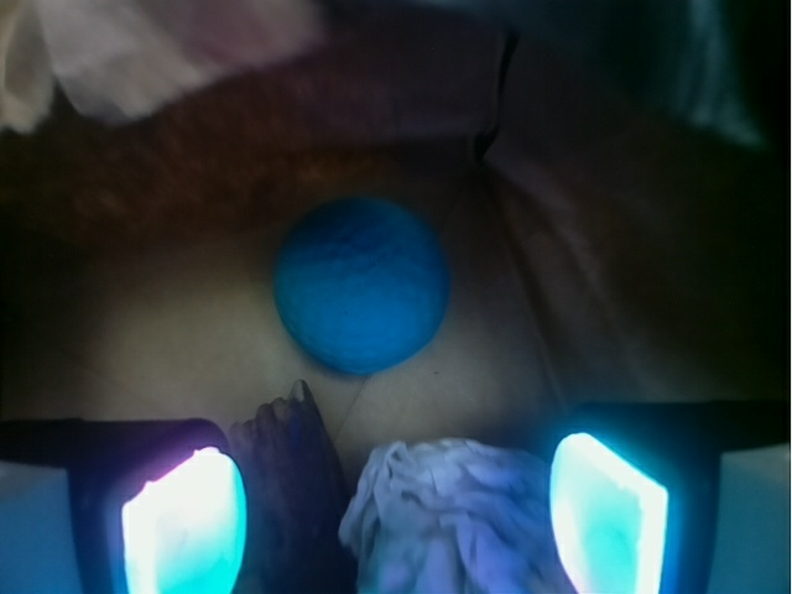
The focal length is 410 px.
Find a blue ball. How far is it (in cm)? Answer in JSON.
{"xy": [361, 271], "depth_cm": 9.6}
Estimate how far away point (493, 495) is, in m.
0.076
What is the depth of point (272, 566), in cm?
9.0
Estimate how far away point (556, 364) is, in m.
0.117
